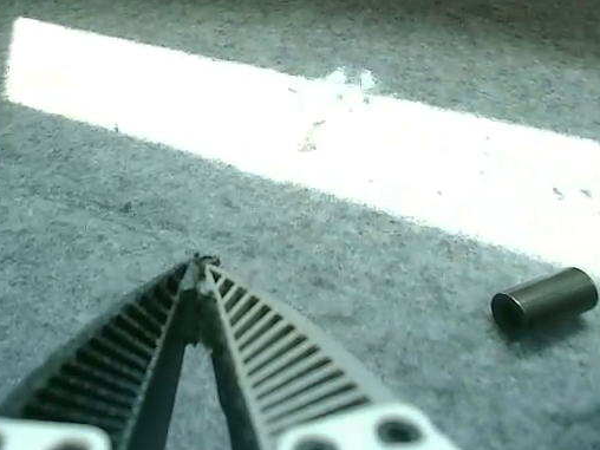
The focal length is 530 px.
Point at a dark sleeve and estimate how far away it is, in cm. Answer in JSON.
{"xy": [547, 300], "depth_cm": 19.8}
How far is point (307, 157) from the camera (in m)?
0.268
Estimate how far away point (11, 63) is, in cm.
32.1
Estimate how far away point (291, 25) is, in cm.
34.5
